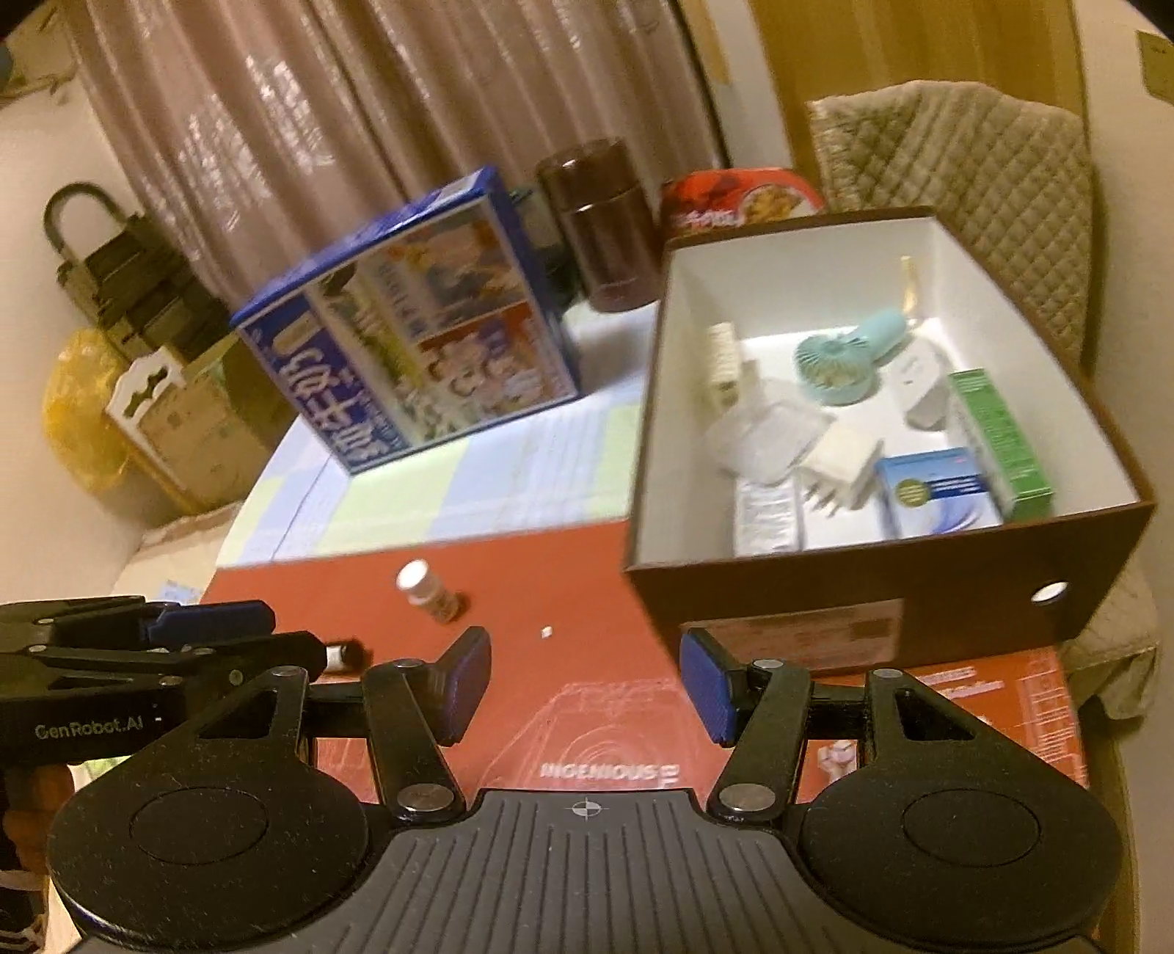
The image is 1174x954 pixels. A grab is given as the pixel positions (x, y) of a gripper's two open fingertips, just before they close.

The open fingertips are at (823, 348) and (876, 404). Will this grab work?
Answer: Yes

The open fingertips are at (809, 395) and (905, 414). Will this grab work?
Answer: No

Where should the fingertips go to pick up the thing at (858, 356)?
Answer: [[790, 371], [881, 387]]

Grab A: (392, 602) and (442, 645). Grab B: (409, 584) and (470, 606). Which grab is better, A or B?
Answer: B

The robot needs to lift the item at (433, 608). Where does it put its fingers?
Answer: [[413, 621], [456, 578]]

